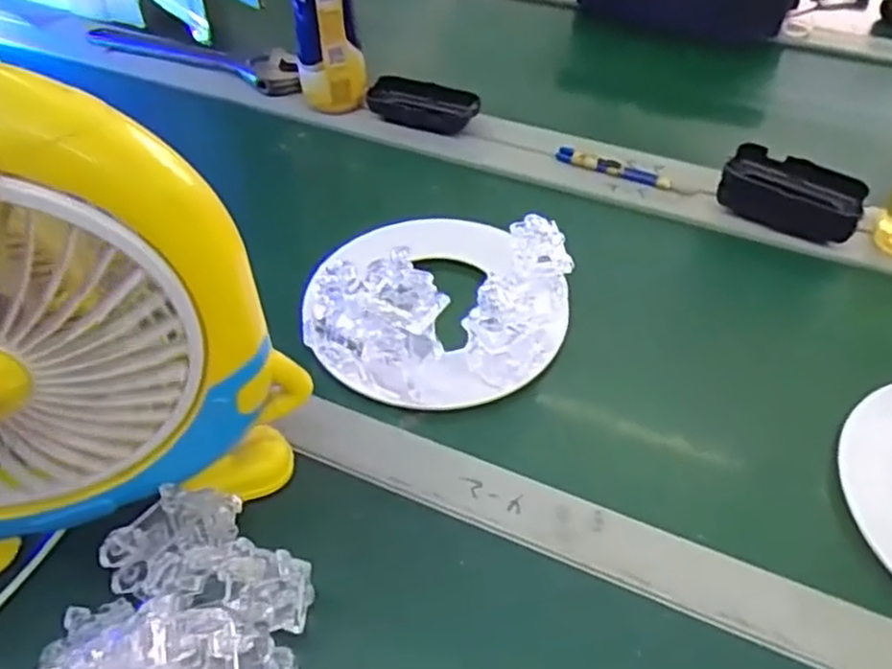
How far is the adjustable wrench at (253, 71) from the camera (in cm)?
77.3
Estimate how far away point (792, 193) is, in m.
0.578
